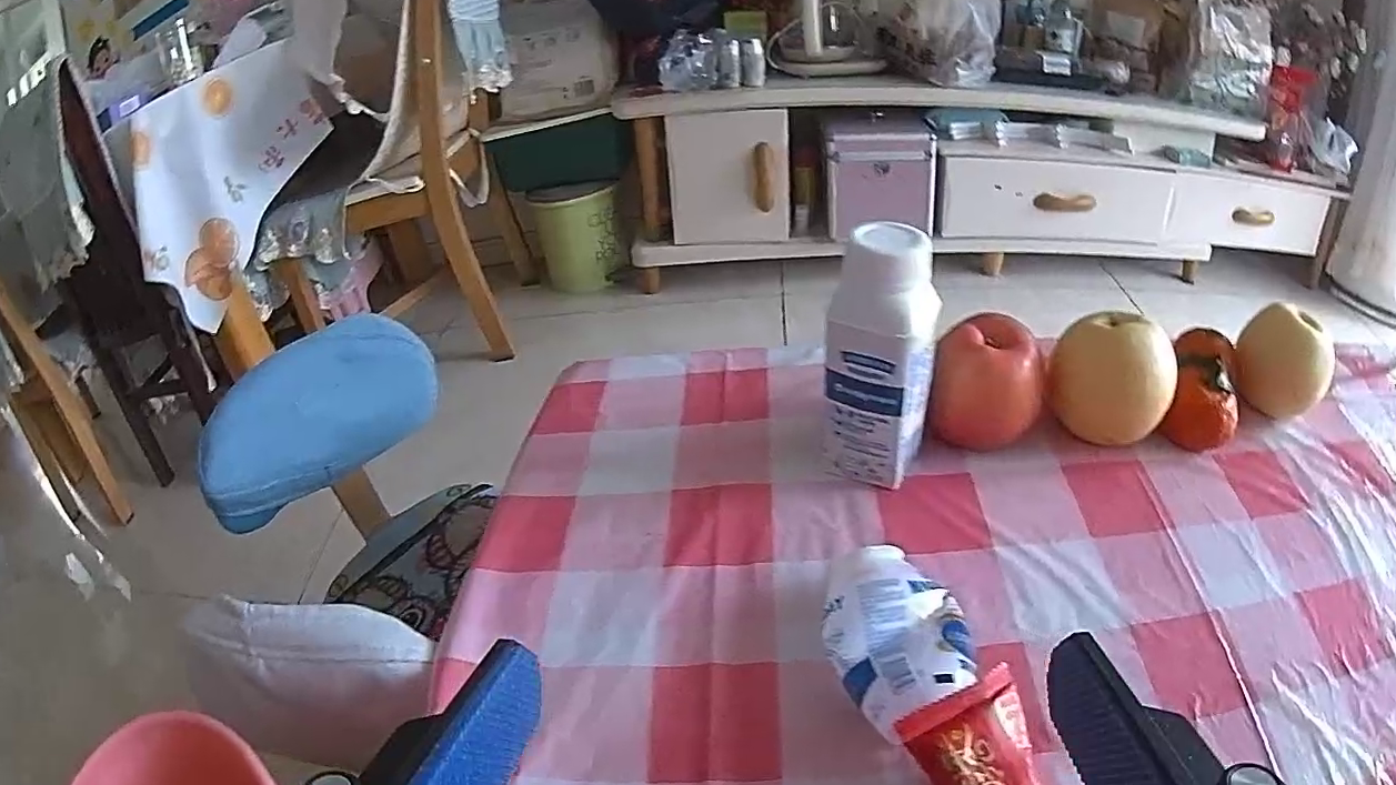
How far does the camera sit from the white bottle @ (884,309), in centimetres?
It's 30.1 centimetres away.
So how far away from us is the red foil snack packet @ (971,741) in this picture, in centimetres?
22.3 centimetres or so.
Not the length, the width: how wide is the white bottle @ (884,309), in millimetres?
Probably around 51 millimetres.
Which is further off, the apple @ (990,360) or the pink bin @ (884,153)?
The farther one is the pink bin.
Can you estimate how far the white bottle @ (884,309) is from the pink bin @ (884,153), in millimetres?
They're about 1072 millimetres apart.
